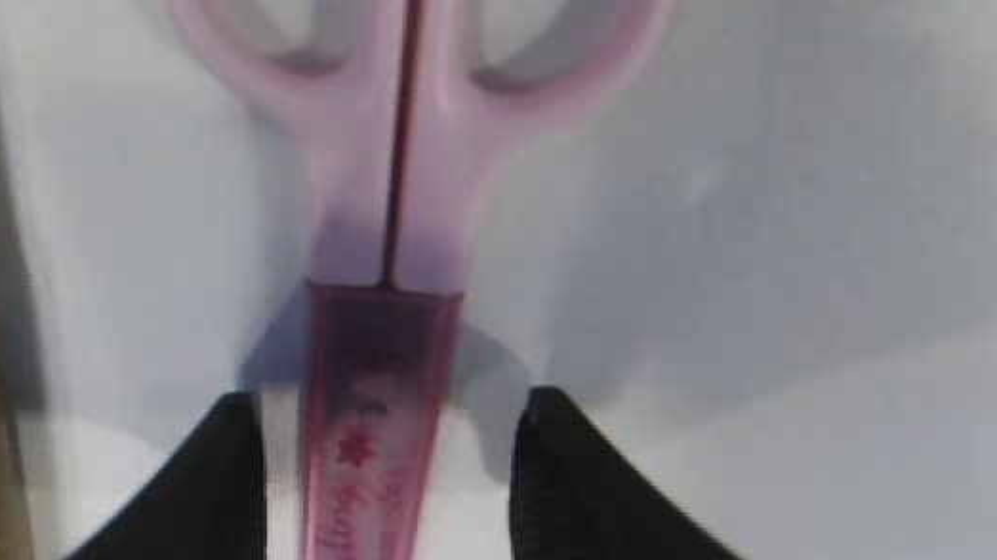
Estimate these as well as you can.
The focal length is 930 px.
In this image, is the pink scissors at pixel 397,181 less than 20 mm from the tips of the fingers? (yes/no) no
